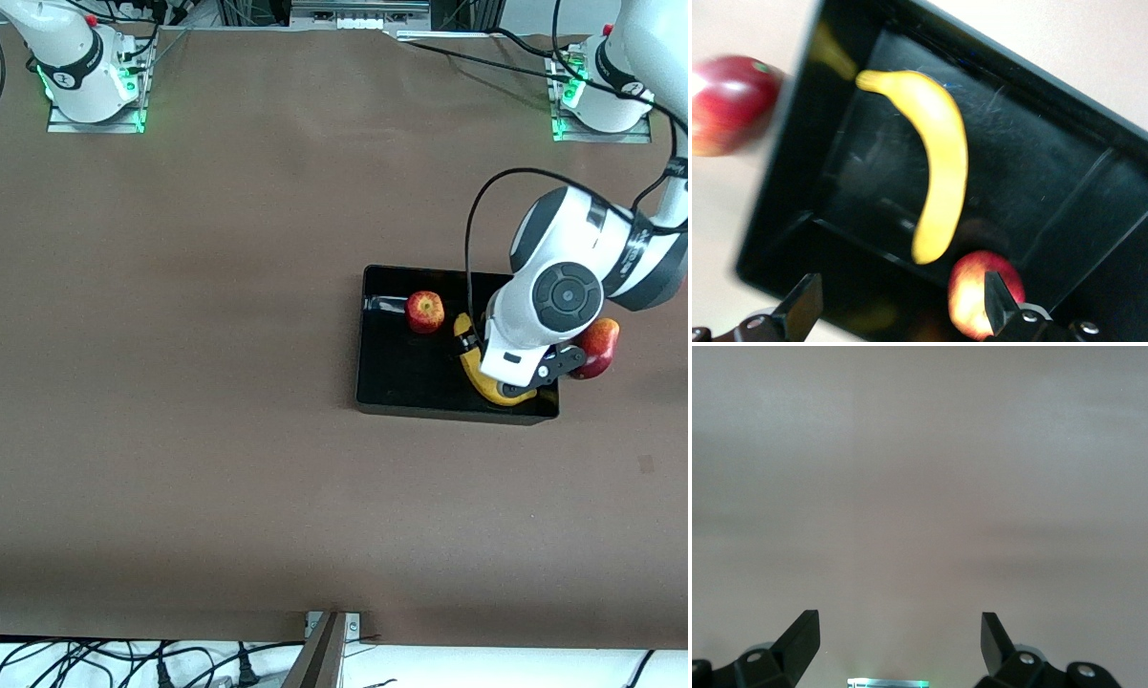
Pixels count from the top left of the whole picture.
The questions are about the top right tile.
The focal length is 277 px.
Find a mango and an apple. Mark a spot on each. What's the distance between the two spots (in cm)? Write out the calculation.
Mango: at (728, 103), depth: about 21.8 cm
Apple: at (977, 295), depth: about 25.0 cm
Offset across the image: about 26.4 cm
Depth offset = 25.0 - 21.8 = 3.2 cm
Straight-line distance = sqrt(offset across the image^2 + depth offset^2) = sqrt(26.4^2 + 3.2^2) = 26.6 cm
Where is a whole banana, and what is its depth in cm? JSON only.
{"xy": [942, 163], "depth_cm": 23.0}
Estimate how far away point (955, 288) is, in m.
0.265
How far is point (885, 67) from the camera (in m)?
0.245
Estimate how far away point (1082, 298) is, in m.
0.290
